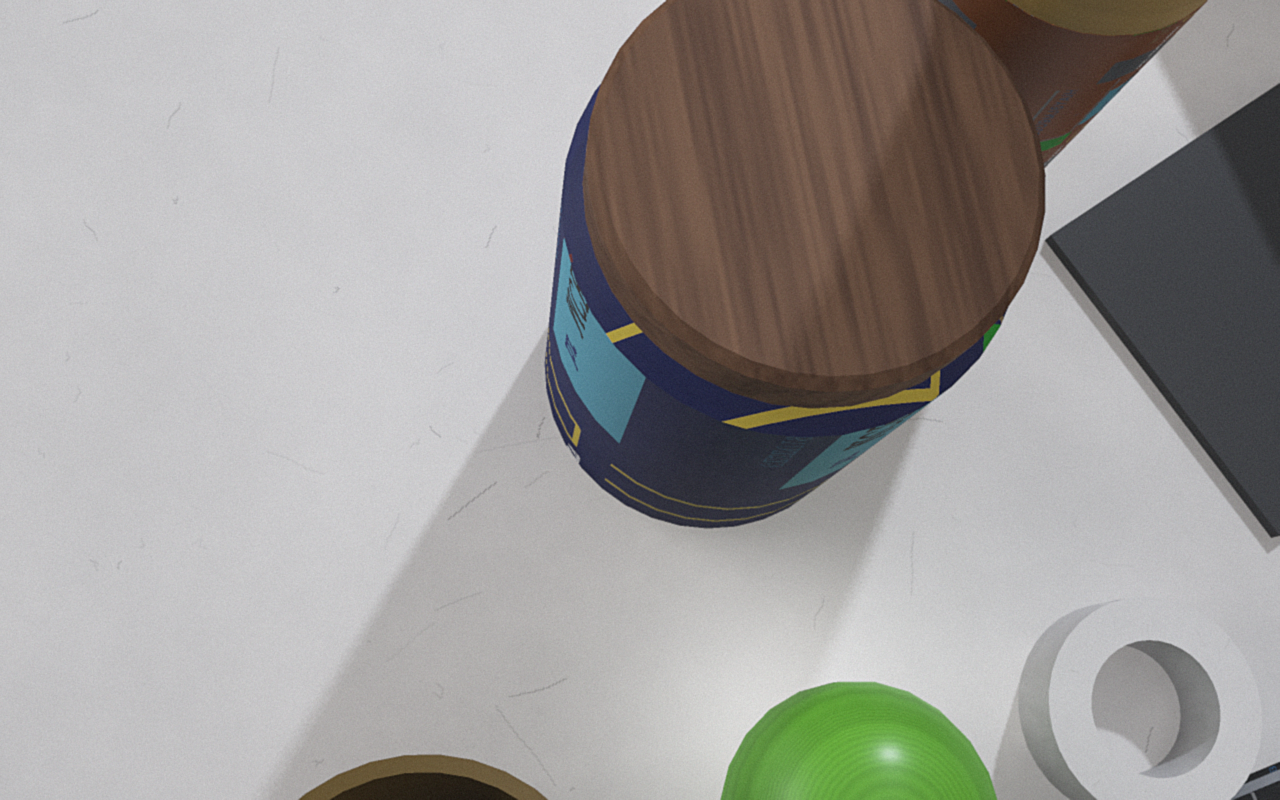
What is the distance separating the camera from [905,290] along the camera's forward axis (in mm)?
202

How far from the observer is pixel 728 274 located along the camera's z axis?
200 millimetres

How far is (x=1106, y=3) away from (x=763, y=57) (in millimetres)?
67

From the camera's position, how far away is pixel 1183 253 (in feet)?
1.155

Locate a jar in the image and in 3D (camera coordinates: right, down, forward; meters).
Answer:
(781, 245), at (0.022, -0.024, 0.202)

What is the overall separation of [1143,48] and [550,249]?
15.4 centimetres

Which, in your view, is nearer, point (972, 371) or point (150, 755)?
point (150, 755)

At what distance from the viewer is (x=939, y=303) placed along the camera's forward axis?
7.96 inches

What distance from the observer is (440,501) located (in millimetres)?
320

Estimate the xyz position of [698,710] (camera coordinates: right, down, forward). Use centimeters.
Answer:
(1.4, 7.6, 31.4)

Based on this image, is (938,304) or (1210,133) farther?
(1210,133)

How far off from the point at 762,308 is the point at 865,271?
0.018 metres

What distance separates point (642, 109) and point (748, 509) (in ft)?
0.378

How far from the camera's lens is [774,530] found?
0.327m

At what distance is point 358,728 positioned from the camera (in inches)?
12.01

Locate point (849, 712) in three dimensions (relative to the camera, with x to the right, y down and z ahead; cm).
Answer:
(4.4, 6.6, 27.1)

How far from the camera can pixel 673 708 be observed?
313 mm

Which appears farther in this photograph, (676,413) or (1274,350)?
(1274,350)
